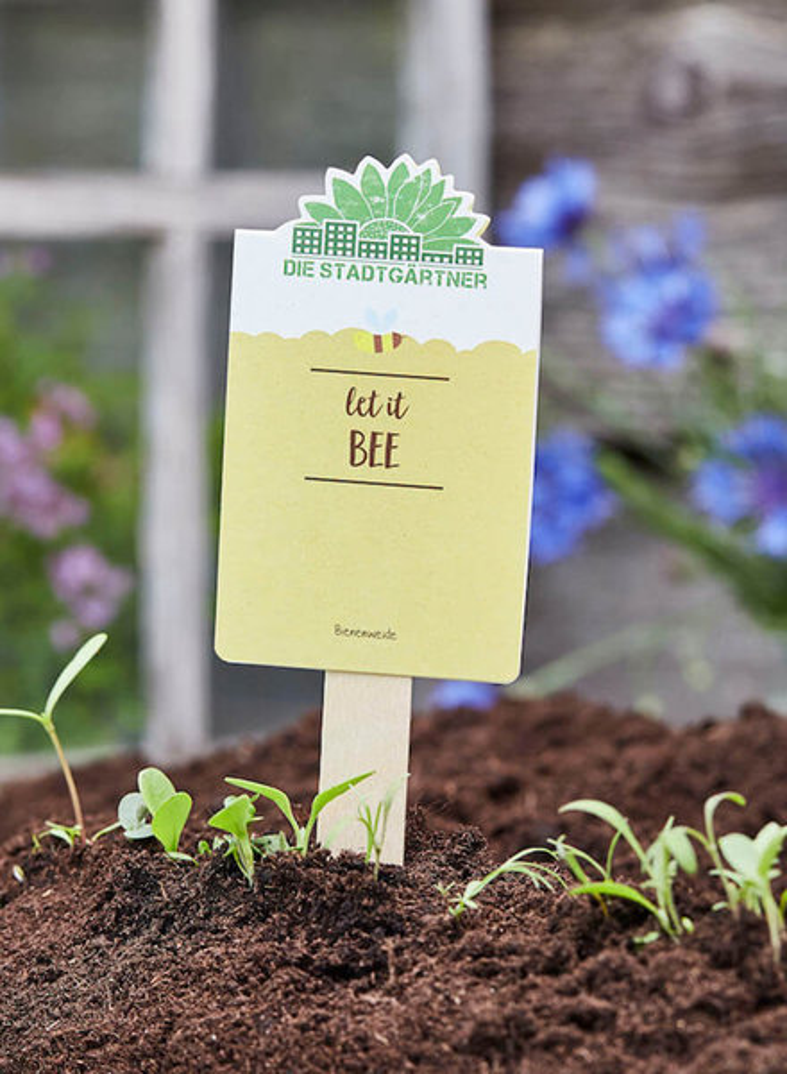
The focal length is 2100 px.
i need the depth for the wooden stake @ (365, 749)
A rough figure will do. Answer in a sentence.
The camera sees the wooden stake @ (365, 749) at a depth of 40 cm.

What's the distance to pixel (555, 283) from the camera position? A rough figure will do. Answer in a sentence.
From the look of it, pixel (555, 283) is 87 cm from the camera.

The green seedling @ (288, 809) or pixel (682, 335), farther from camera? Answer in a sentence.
Of the green seedling @ (288, 809) and pixel (682, 335), the one sitting further away is pixel (682, 335).

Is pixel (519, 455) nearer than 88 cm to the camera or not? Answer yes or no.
Yes.

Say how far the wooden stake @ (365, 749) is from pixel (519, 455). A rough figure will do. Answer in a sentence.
The segment joining the wooden stake @ (365, 749) and pixel (519, 455) has a length of 6 cm.

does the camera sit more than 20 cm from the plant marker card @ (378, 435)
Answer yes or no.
Yes.

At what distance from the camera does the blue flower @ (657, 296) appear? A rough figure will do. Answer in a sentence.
Measured from the camera, the blue flower @ (657, 296) is 71 cm away.

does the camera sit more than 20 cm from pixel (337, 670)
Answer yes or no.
Yes.

